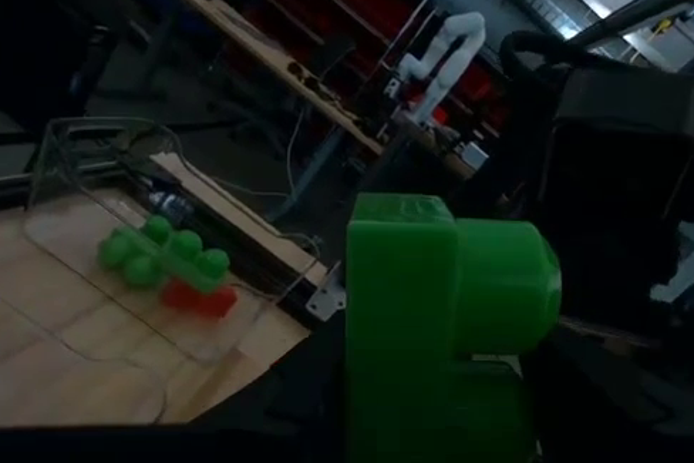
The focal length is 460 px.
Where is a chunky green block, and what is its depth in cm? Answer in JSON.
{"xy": [151, 252], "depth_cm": 45.7}
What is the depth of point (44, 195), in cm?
46.4
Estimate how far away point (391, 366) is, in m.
0.081
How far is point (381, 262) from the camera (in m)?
0.078
